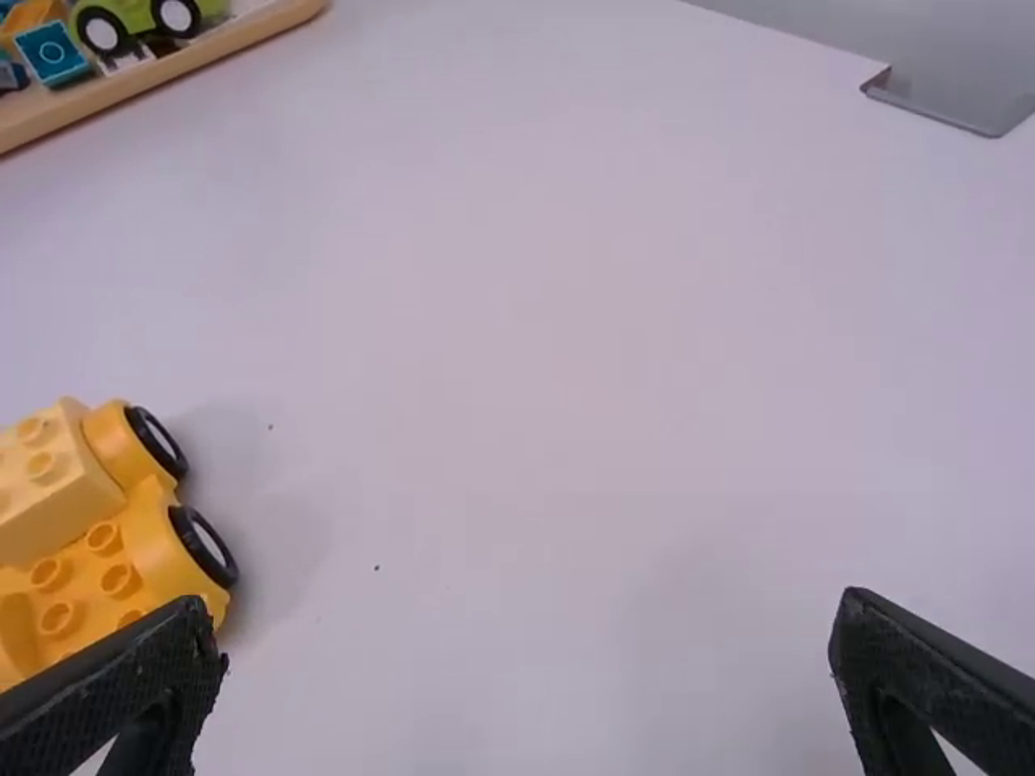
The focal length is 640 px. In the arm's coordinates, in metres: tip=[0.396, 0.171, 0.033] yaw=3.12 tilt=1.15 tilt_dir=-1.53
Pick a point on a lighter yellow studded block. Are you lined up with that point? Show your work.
Lighter yellow studded block: at (47, 476)
Where the gripper would land if it went straight down: (566, 730)
Offset right in the picture ≈ -0.130 m
Offset up in the picture ≈ 0.054 m
Picture right, in the arm's axes = (cos(yaw), sin(yaw)) = (cos(3.12), sin(3.12)) = (-1.000, 0.022)
Picture up, in the arm's axes = (-sin(yaw), cos(yaw)) = (-0.022, -1.000)
Move = offset right * picture right + offset up * picture up = -0.130 * (-1.000, 0.022) + 0.054 * (-0.022, -1.000) = (0.129, -0.057) m
Target = tip + move = (0.396, 0.171) + (0.129, -0.057) = (0.525, 0.114) m
Distance to move = sqrt(0.129^2 + (-0.057)^2) = 0.141 m
Lined up (within 0.02 m)? 0.141 >= 0.02, so no
